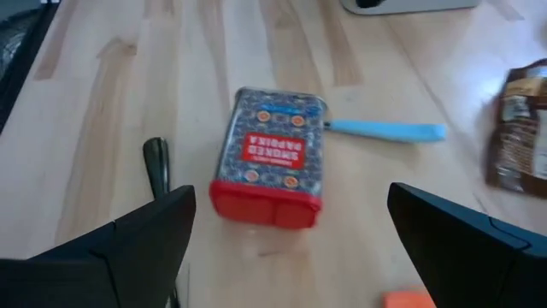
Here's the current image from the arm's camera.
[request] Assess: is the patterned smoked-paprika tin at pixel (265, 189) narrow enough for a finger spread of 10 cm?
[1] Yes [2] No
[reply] 1
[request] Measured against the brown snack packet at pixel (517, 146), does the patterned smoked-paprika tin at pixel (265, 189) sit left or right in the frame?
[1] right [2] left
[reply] 2
